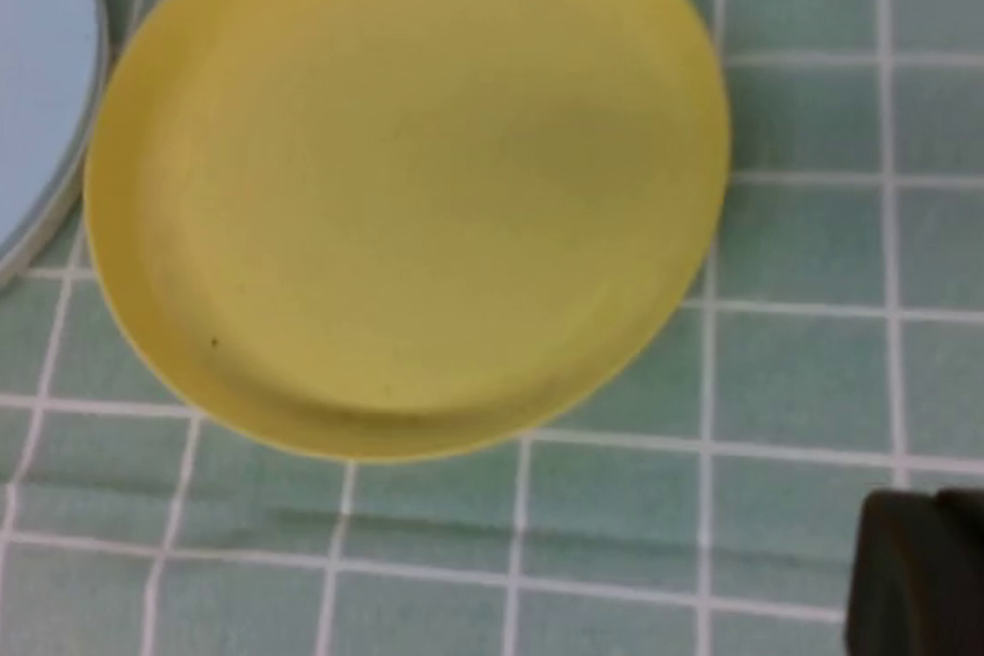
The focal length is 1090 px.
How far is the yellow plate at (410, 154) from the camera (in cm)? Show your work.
True span ~ 18.8 cm
Edges: (87, 169), (727, 169)
Span in pixels = 727 - 87 = 640 px
Distance from the camera = focal length * true span / span in pixels = 1090 * 18.8 / 640 = 32.0 cm
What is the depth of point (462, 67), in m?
0.344
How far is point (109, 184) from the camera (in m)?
0.329
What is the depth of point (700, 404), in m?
0.297
